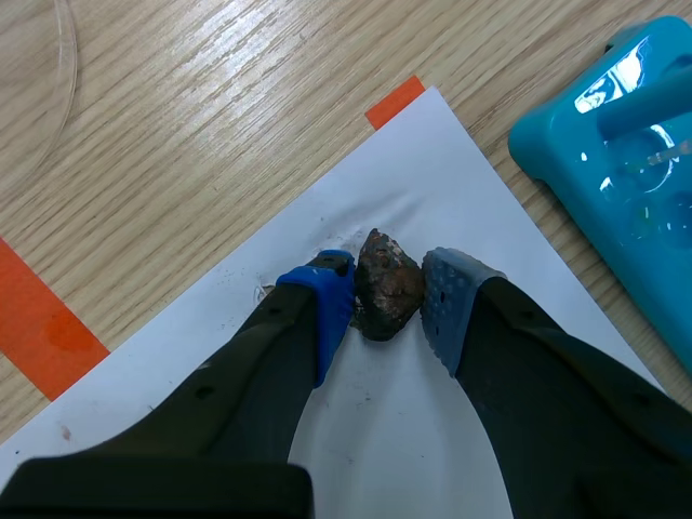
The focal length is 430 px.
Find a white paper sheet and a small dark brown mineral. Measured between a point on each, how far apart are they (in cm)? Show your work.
White paper sheet: pixel (433, 434), depth ≈ 12.5 cm
Small dark brown mineral: pixel (388, 290), depth ≈ 10.4 cm
Difference across the image ≈ 4.6 cm
Depth difference = 12.5 − 10.4 = 2.1 cm
Total distance = √(difference across the image² + depth difference²) = √(4.6² + 2.1²) = 5.1 cm
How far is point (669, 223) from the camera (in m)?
0.120
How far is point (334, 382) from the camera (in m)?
0.121
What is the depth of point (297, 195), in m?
0.119
